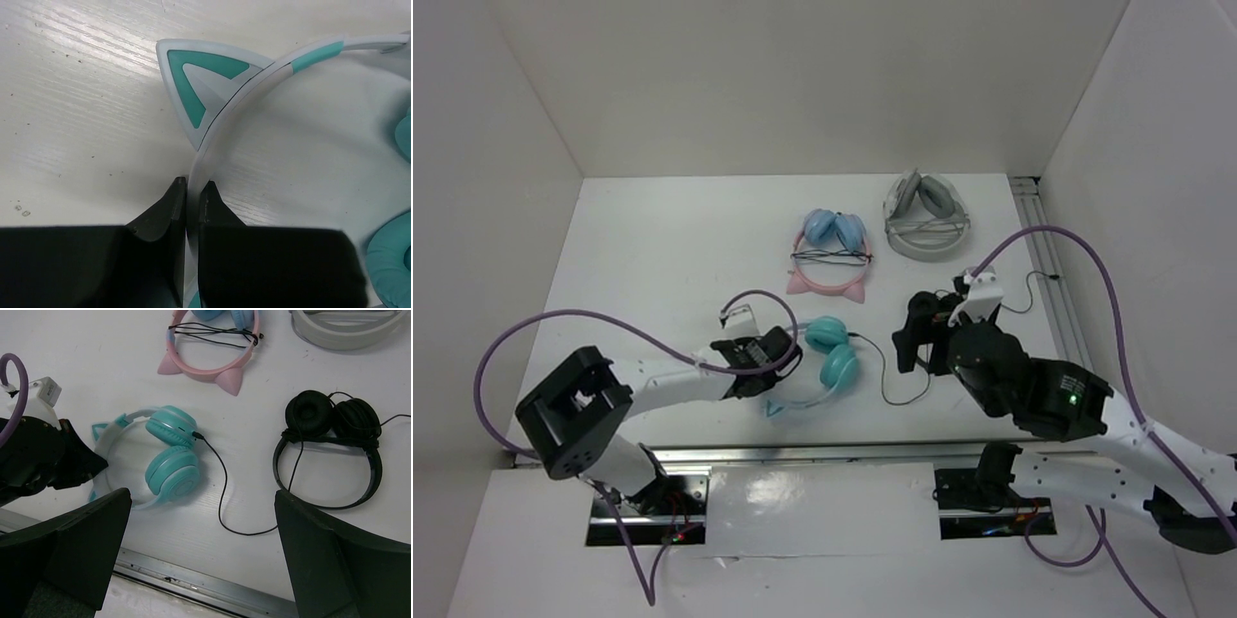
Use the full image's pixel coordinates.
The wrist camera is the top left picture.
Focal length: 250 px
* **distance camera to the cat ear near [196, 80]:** 0.118 m
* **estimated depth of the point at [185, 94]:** 0.120 m
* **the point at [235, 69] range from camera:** 0.116 m
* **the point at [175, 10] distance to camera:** 0.126 m
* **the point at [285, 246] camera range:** 0.032 m
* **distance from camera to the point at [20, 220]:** 0.147 m
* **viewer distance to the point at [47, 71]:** 0.127 m
